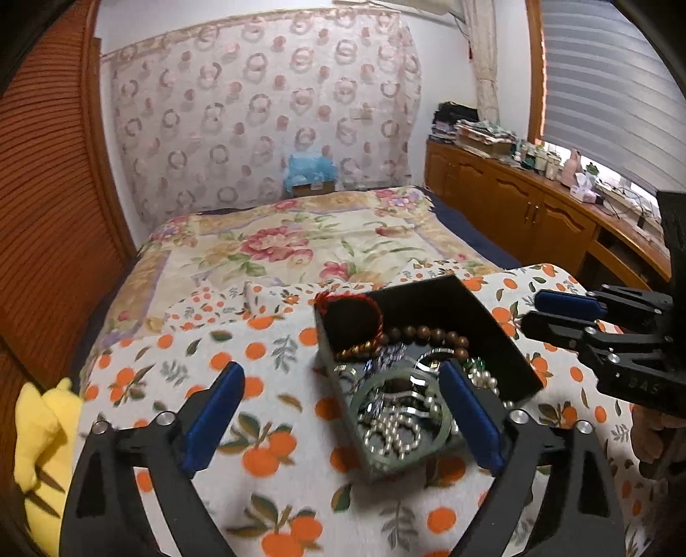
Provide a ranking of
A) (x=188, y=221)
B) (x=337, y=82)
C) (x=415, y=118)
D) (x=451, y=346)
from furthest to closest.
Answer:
(x=415, y=118) > (x=337, y=82) > (x=188, y=221) > (x=451, y=346)

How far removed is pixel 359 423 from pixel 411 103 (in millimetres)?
2175

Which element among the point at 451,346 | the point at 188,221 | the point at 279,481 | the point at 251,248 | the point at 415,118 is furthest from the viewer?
the point at 415,118

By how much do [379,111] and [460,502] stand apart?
2111mm

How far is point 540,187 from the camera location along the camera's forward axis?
101.8 centimetres

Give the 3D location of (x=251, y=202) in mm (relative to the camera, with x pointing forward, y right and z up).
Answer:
(1831, -689, 670)

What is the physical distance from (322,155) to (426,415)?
1.957 m

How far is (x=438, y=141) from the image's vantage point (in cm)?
177.4

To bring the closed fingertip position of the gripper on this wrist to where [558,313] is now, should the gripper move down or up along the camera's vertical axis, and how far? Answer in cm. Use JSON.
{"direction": "up", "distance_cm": 1.9}

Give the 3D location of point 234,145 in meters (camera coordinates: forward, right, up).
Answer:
(1.535, -0.758, 1.023)

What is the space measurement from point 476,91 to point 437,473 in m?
2.433

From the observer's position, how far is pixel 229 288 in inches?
28.22

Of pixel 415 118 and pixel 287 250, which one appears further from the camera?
pixel 415 118

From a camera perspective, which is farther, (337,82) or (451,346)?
(337,82)

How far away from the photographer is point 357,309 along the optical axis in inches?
8.07

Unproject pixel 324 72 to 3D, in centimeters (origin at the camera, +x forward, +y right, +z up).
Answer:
(137.1, -12.9, 153.3)

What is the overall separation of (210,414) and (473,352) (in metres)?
0.205

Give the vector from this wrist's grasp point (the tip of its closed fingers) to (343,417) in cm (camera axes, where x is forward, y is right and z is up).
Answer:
(3.8, 0.1, -5.2)

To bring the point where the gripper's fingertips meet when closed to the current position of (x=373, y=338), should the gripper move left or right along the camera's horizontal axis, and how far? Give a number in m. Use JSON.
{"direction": "right", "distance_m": 0.027}

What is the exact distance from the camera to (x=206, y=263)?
2.880 ft

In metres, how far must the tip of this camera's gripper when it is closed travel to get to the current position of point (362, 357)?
0.094

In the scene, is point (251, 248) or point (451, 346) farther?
point (251, 248)

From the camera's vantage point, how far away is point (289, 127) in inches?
62.34

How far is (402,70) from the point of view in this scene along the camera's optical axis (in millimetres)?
1421

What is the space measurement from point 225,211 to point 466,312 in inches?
51.21

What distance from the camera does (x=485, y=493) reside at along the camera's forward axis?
12.6 cm

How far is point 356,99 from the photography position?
1.540 metres
